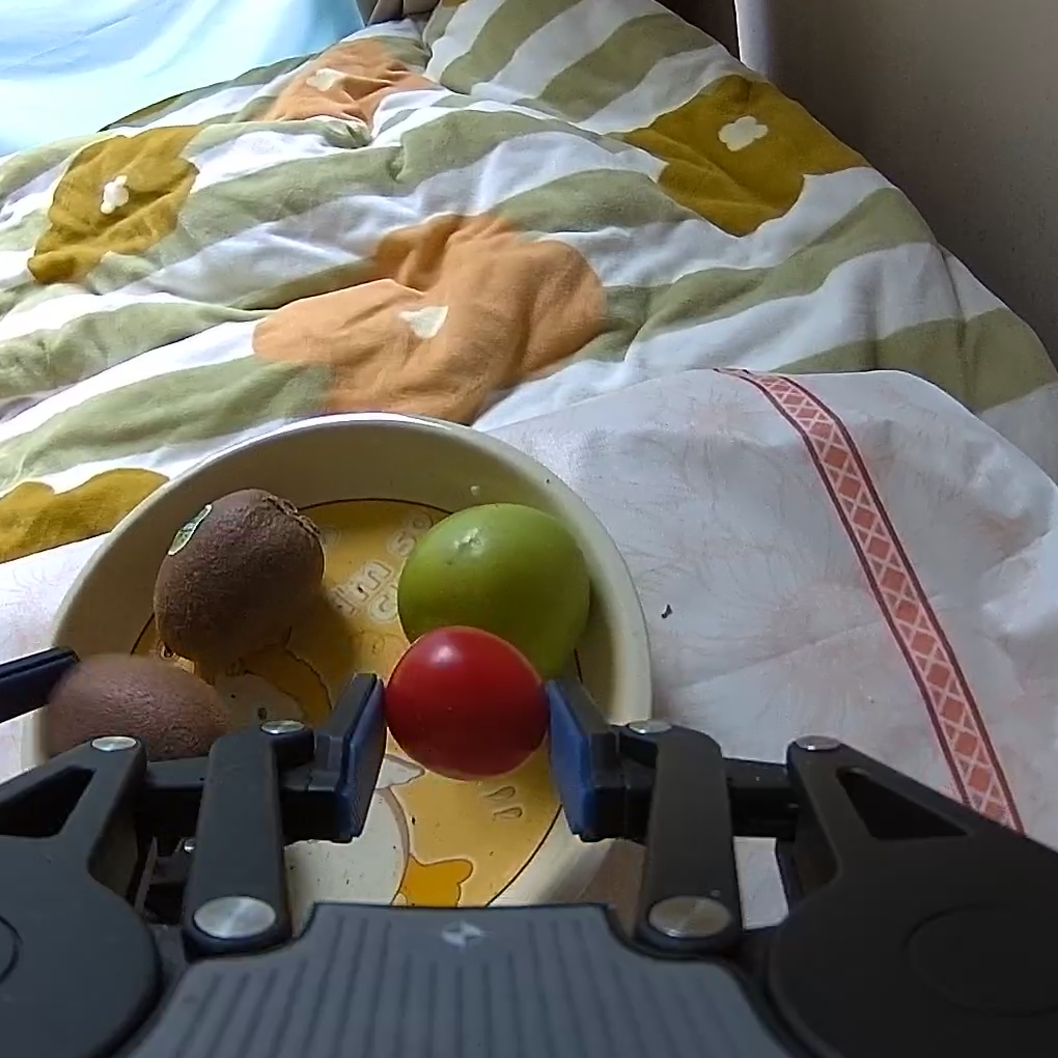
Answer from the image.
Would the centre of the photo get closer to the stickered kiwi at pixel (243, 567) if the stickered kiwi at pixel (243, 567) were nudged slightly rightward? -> yes
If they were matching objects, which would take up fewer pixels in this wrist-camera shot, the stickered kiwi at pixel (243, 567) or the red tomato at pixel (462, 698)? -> the stickered kiwi
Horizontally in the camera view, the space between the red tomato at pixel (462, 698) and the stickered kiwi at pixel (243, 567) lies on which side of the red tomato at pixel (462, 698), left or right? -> left
